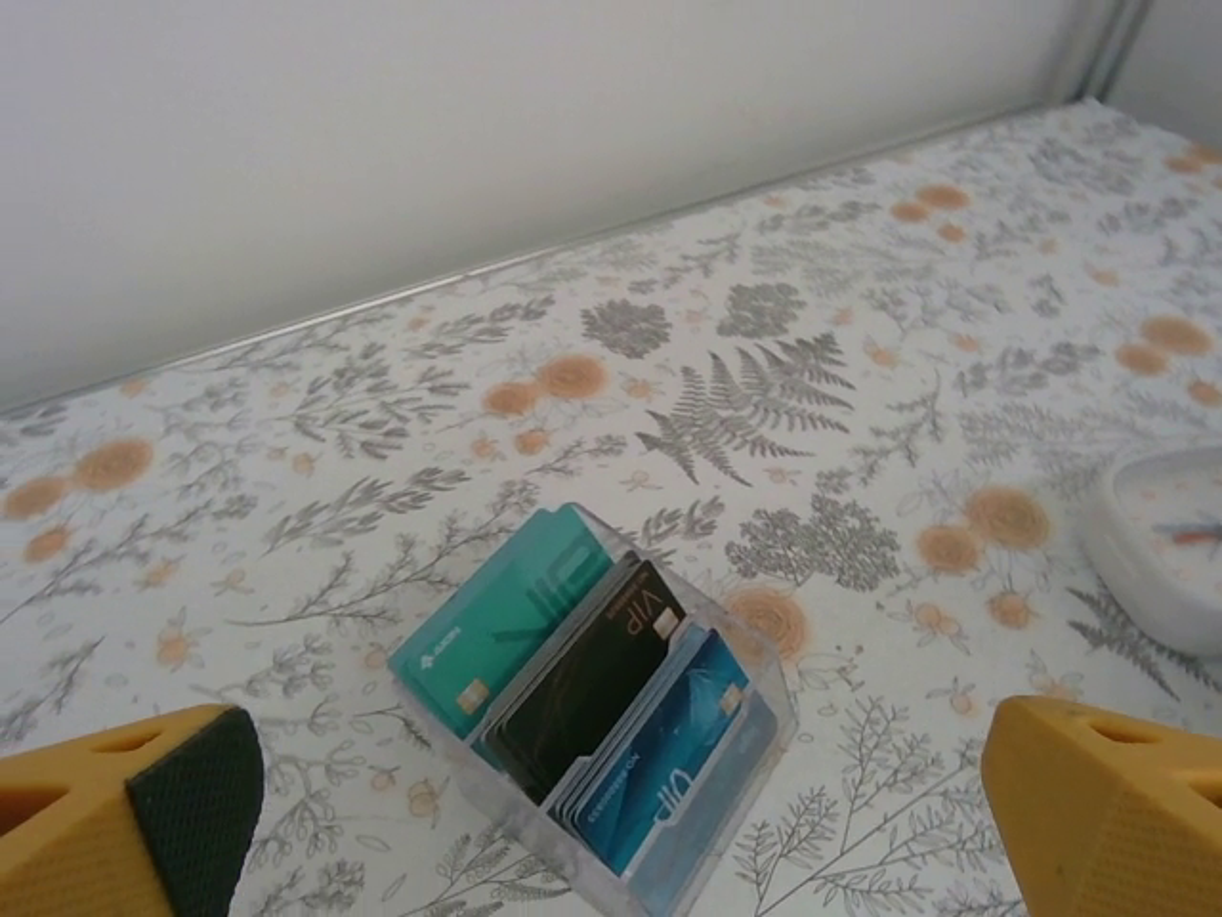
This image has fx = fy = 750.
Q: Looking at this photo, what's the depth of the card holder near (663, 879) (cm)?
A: About 25.5 cm.
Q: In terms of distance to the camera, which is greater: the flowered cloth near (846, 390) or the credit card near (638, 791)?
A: The flowered cloth.
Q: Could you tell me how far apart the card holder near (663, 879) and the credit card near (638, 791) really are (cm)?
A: About 3.1 cm.
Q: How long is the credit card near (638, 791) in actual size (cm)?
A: About 8.7 cm.
